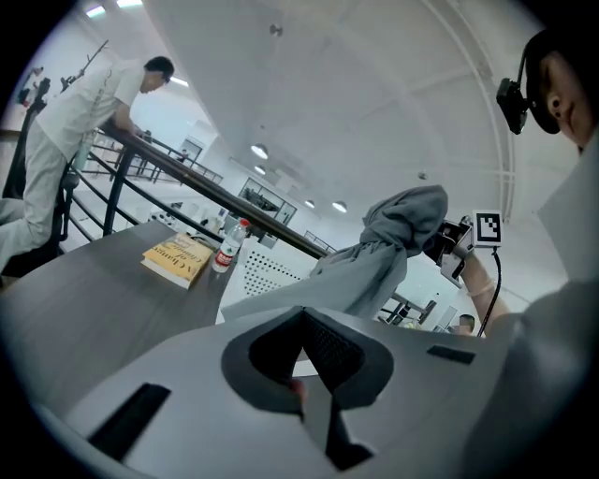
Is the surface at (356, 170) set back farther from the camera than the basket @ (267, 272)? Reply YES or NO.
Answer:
YES
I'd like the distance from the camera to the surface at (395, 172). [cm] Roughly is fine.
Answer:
307cm from the camera.
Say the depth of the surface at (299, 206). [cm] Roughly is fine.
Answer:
About 635cm from the camera.
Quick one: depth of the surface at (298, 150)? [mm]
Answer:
I'd estimate 4405mm.
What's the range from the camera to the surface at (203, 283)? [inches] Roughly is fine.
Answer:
Somewhere near 15in.
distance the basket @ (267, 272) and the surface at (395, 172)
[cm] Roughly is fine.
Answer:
~407cm
